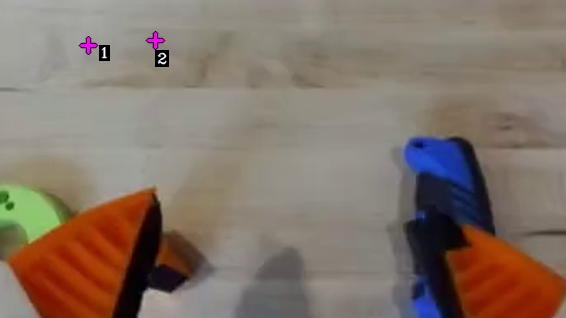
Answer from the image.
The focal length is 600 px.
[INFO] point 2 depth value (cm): 44.9
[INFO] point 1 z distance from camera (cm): 45.1
